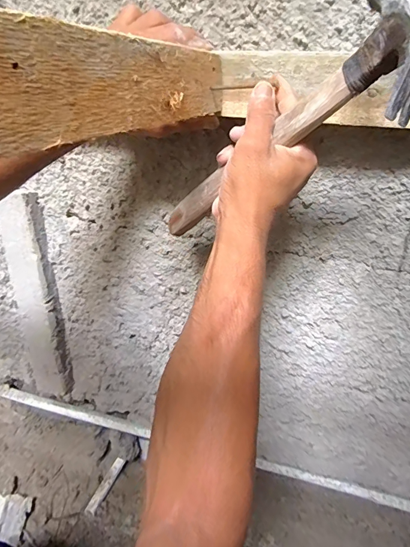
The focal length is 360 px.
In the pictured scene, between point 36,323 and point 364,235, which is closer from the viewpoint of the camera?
point 364,235

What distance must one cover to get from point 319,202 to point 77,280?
0.43 metres

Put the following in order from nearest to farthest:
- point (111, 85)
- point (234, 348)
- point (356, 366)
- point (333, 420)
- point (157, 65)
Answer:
point (111, 85) → point (157, 65) → point (234, 348) → point (356, 366) → point (333, 420)

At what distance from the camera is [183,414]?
308 millimetres

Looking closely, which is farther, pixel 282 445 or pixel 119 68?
pixel 282 445

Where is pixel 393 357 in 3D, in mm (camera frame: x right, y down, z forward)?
(258, 114, 492)

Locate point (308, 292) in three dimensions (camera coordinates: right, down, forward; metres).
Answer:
(0.143, 0.025, 0.491)

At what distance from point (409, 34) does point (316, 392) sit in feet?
1.63

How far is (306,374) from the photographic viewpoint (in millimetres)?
560

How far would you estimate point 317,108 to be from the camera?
0.27 metres

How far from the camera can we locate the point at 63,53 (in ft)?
0.55

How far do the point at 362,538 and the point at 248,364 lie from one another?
584 mm

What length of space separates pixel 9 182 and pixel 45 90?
0.21 m

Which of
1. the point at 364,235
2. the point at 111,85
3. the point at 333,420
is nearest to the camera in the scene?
the point at 111,85

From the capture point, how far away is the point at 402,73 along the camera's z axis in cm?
20.5

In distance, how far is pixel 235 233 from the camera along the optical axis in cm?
30.5

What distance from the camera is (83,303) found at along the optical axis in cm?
66.3

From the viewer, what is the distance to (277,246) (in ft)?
1.57

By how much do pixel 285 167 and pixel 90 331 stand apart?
1.710 ft

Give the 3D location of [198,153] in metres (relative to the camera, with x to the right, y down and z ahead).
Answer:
(-0.008, -0.156, 0.451)

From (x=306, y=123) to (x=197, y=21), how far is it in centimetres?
21.3

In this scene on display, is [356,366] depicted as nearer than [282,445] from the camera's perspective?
Yes

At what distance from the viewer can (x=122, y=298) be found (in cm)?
61.3
